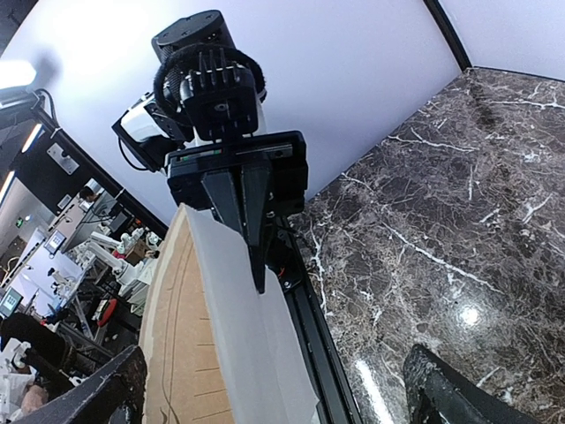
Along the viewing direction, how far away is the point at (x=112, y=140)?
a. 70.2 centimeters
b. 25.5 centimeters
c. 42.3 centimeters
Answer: a. 70.2 centimeters
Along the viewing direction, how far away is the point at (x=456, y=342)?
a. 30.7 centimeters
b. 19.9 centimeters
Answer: a. 30.7 centimeters
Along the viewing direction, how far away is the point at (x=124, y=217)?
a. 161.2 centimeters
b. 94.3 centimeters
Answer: b. 94.3 centimeters
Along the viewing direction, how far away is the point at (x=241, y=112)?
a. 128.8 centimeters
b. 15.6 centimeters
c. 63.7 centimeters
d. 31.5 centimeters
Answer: b. 15.6 centimeters
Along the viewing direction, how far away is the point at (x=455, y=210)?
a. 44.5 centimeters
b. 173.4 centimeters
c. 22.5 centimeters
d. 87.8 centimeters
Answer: a. 44.5 centimeters
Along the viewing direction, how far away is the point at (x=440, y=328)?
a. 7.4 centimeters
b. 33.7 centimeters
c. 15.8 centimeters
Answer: b. 33.7 centimeters
